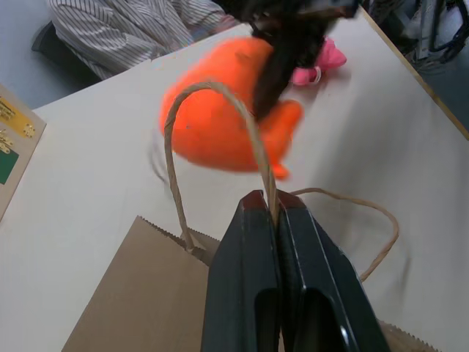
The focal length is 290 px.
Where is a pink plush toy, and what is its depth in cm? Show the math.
Location: (331, 58)
Edges: (300, 85), (338, 49)
Size in pixels = √((338 − 300)² + (85 − 49)²) = 52 px
Real size ≈ 7.1 cm
Depth = focal length × real size / size in pixels = 290 × 7.1 / 52 = 39.6 cm
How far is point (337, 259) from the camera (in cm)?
6.4
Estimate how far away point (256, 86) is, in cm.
18.1
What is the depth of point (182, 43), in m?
1.041
